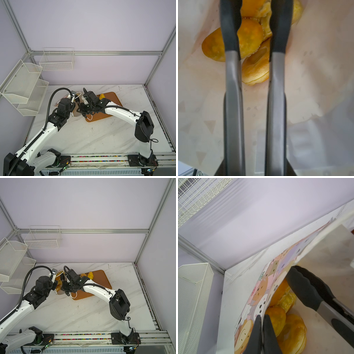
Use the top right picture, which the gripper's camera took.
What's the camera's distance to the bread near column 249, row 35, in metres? 0.167 m.
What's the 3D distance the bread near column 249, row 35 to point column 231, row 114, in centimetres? 13.8 cm.
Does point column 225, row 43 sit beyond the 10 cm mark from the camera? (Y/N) N.
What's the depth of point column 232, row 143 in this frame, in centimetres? 5.9 cm.
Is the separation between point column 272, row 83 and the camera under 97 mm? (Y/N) Y.
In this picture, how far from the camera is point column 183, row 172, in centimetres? 55.2 cm.
